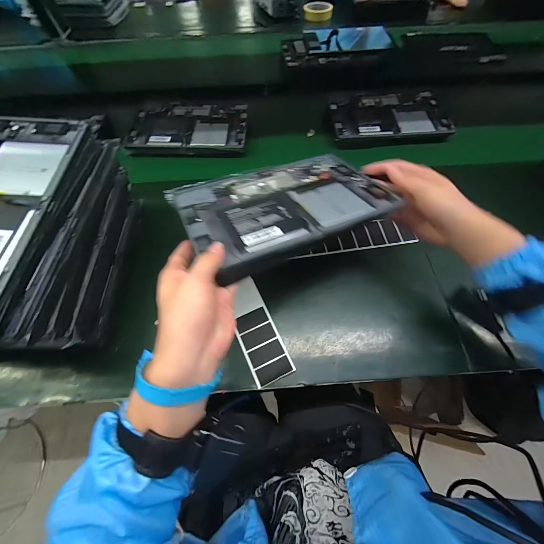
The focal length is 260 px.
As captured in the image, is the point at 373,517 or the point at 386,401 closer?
the point at 373,517

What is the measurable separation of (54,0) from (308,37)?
0.756 m

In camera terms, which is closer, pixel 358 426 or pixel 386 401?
pixel 358 426

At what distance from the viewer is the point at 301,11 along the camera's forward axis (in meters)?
0.851

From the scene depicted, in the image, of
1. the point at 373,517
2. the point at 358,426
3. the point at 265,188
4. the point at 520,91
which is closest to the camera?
the point at 373,517

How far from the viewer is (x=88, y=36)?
2.724 ft

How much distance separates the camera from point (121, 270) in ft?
1.357

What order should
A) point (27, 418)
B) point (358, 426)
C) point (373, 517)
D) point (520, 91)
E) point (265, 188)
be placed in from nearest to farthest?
point (373, 517)
point (265, 188)
point (358, 426)
point (520, 91)
point (27, 418)

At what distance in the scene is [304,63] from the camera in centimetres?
68.3

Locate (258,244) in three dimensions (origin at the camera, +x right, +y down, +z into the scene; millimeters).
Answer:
(-14, -30, 278)

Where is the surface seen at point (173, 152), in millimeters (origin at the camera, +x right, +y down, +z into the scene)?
(-209, -255, 552)

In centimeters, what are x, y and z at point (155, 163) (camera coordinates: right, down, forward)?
(-25.5, -23.8, 56.9)

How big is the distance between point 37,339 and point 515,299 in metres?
0.507

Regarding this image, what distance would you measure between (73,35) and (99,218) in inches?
35.52

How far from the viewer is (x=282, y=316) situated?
401 mm

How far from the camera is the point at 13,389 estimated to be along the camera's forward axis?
36.1 centimetres

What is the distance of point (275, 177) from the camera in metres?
0.374

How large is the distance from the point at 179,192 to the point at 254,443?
42.4cm

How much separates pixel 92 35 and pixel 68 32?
0.237ft

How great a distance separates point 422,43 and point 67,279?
3.387 ft

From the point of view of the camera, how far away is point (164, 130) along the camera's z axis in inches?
22.02

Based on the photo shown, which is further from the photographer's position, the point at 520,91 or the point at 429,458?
the point at 429,458

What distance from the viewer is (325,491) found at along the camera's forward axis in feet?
1.087
